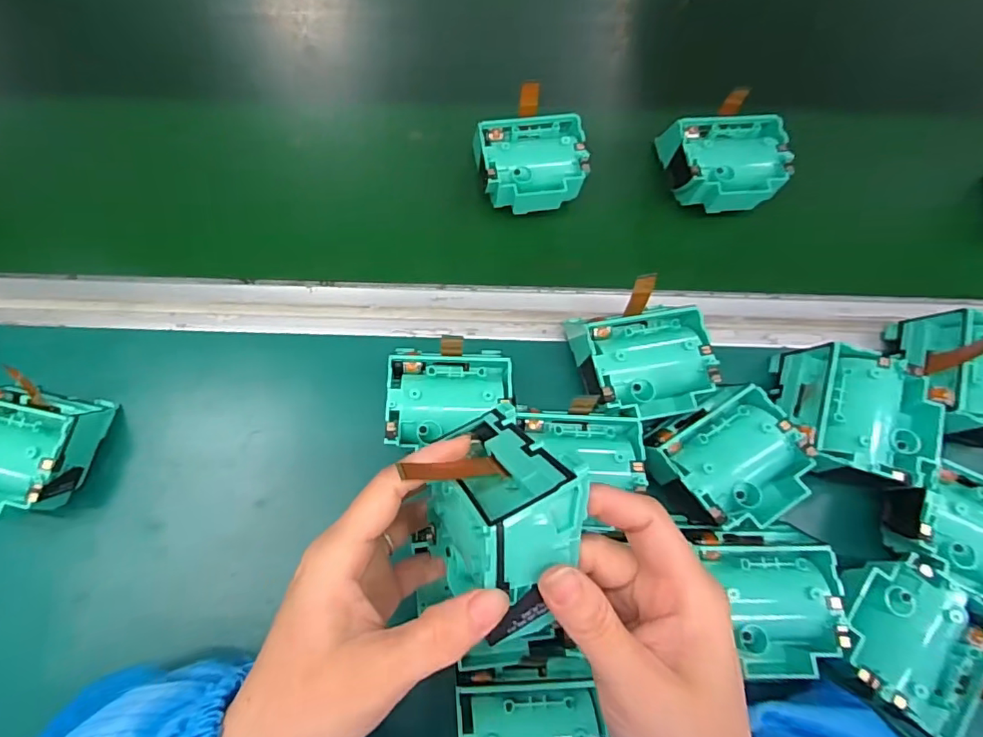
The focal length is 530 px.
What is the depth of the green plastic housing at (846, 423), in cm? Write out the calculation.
Edges: (777, 405), (944, 406)
Real size: about 10.3 cm
Apparent size = sqrt((944 - 777)^2 + (406 - 405)^2) = 167 px
Depth = focal length * real size / apparent size = 530 * 10.3 / 167 = 32.7 cm
